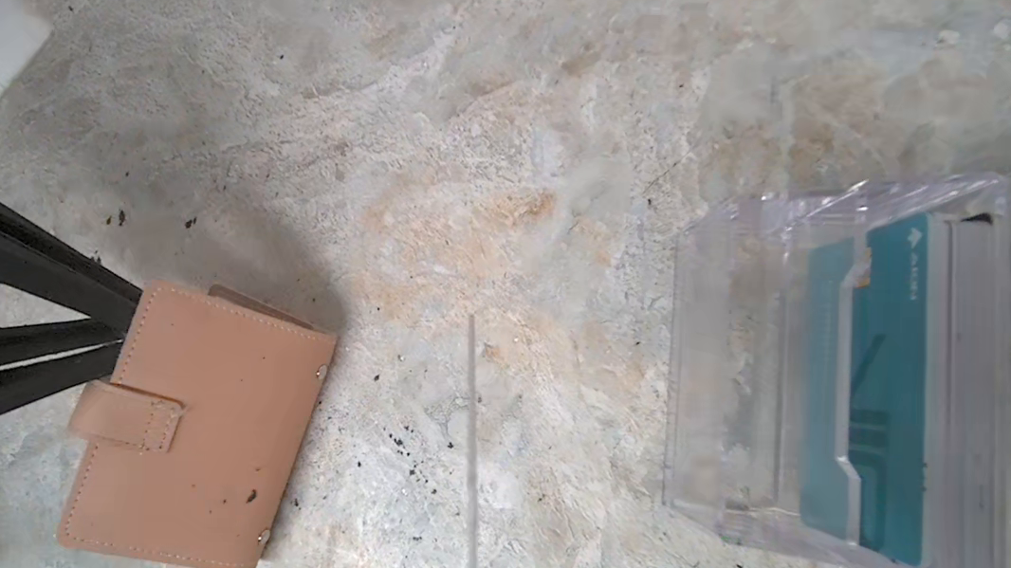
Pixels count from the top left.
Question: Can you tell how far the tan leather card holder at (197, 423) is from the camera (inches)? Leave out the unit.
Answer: 10.1

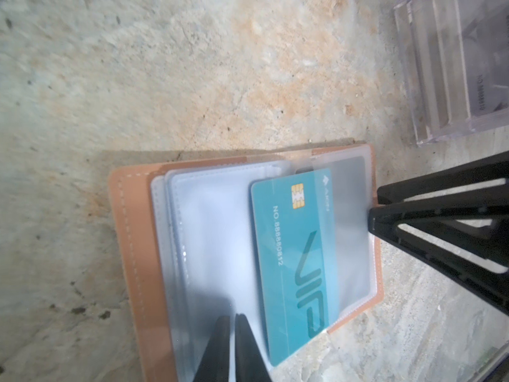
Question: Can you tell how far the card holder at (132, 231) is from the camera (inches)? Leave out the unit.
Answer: 3.1

